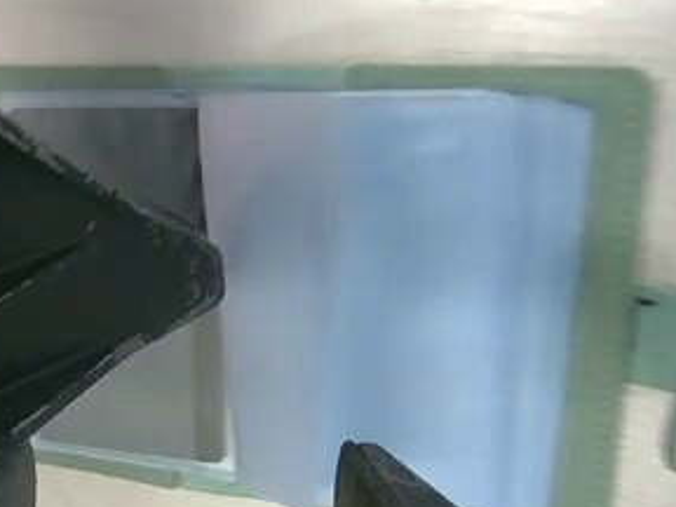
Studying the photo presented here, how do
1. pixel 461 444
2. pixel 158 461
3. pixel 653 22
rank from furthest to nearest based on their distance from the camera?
pixel 158 461 > pixel 461 444 > pixel 653 22

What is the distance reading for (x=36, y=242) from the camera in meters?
0.166

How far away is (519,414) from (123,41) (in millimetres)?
123

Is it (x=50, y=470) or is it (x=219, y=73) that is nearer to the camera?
(x=219, y=73)

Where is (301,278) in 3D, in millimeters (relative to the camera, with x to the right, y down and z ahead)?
(-9, 6, 232)

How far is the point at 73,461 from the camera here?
26.2 centimetres

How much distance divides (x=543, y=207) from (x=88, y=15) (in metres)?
0.112

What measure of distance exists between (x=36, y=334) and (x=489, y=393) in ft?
0.332

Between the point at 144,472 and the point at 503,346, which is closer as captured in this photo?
the point at 503,346

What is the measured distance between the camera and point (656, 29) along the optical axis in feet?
0.667

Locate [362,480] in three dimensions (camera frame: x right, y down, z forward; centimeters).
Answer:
(0.3, 2.8, 12.4)

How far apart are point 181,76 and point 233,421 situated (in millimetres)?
83

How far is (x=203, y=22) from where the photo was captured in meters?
0.229

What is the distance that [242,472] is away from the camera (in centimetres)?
24.8

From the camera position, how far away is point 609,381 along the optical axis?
21.9 centimetres

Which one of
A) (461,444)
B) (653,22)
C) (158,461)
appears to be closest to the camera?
(653,22)

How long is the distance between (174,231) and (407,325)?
0.061 meters

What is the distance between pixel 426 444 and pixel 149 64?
10.7 cm

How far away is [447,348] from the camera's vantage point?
22.4 centimetres

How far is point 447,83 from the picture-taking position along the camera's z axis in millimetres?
217

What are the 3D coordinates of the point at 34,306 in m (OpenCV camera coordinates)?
(-0.052, 0.009, 0.168)

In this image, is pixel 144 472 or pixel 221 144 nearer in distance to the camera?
pixel 221 144

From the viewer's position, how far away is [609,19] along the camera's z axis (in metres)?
0.205
